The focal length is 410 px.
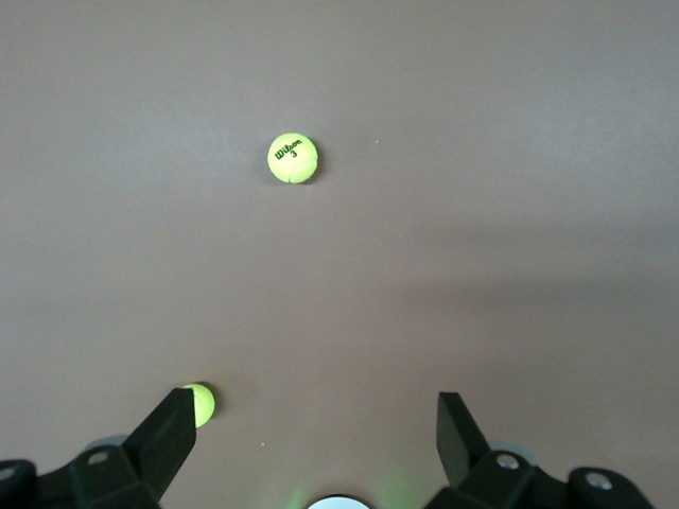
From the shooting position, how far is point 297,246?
2.069 ft

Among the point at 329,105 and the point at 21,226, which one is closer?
the point at 329,105

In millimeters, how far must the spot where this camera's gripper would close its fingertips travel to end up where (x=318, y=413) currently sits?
551

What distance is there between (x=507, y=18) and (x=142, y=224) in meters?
0.609

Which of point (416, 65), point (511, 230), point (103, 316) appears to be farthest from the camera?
point (103, 316)

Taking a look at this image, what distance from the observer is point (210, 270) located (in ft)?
2.106

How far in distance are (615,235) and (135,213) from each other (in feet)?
2.398

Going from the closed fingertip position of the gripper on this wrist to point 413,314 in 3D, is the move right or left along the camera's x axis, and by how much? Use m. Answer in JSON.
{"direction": "right", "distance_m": 0.120}

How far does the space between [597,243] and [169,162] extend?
65.6cm

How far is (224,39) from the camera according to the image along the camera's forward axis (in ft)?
1.902

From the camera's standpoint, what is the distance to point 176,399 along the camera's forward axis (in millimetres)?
149

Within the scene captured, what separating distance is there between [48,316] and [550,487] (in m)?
0.775

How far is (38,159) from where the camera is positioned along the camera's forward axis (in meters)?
0.619

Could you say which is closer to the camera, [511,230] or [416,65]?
[416,65]

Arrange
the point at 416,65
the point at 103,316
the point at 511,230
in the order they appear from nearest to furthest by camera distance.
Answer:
the point at 416,65 < the point at 511,230 < the point at 103,316

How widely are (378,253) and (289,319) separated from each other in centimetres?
17.5

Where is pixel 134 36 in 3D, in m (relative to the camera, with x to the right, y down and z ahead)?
(-0.298, -0.318, 0.582)

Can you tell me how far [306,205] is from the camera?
0.619 meters

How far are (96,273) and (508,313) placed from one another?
2.145ft

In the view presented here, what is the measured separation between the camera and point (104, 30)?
58.2 cm

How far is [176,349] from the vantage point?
2.190ft

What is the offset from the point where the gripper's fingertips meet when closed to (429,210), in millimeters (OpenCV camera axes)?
(139, -135, 450)

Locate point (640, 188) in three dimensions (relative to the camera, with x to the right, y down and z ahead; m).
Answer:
(0.438, -0.104, 0.600)

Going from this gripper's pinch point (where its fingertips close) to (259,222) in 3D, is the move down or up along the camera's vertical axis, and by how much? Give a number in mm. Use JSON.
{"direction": "up", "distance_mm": 118}

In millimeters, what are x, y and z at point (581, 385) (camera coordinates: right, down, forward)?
(385, 204, 657)

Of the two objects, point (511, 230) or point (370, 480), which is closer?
point (511, 230)

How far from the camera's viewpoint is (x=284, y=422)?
68.5 cm
